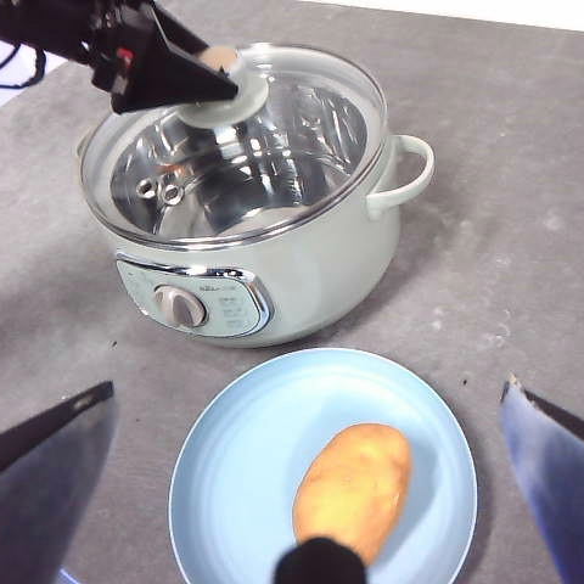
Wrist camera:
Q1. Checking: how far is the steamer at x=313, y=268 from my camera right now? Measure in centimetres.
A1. around 38.5 centimetres

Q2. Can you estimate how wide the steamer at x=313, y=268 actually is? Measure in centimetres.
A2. around 22.3 centimetres

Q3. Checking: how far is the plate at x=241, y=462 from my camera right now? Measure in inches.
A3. around 15.5 inches

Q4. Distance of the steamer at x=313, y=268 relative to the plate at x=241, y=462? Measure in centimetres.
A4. around 14.9 centimetres

